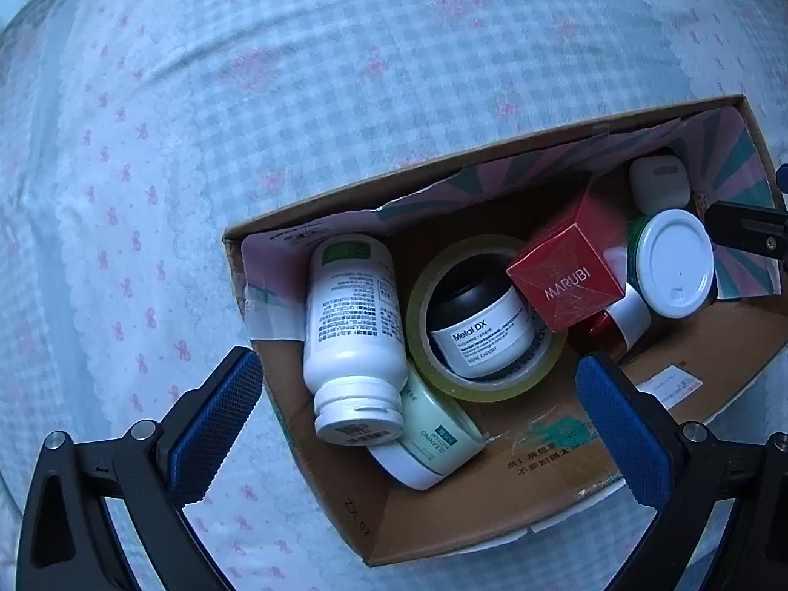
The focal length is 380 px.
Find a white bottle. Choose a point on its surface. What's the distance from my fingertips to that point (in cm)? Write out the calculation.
Where the fingertips would meet: at (421, 343), depth ≈ 13.1 cm
White bottle: at (355, 360), depth ≈ 14.8 cm
Forward = object depth - fingertip depth = 14.8 - 13.1 = 1.7 cm
Right of the fingertips ≈ -2.7 cm
Down from the fingertips ≈ 1.2 cm
Straight-line distance = sqrt(forward^2 + right^2 + down^2) = sqrt(1.7^2 + (-2.7)^2 + 1.2^2) = 3.4 cm
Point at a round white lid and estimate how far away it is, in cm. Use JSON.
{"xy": [675, 254], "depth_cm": 19.3}
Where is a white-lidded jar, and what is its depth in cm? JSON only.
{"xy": [439, 439], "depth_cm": 16.2}
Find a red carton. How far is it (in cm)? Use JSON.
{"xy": [570, 270], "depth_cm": 15.0}
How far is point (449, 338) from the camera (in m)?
0.191
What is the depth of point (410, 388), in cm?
17.2
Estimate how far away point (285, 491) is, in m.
0.217
